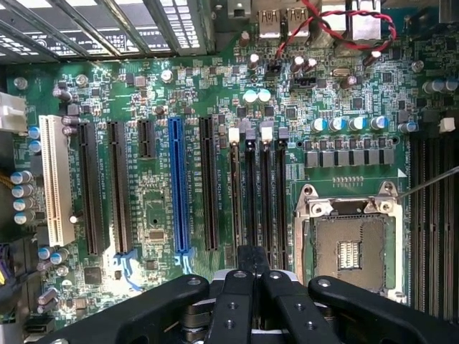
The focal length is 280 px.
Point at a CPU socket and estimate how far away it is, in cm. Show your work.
Location: (347, 248)
Edges: (296, 245), (402, 241)
Size in pixels = √((402 − 296)² + (245 − 241)²) = 106 px
Actual size ≈ 7.6 cm
Depth = focal length × actual size ÷ size in pixels = 280 × 7.6 ÷ 106 = 20.1 cm
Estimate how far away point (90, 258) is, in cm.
20.1
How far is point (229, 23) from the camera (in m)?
0.181
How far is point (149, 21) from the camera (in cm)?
15.4
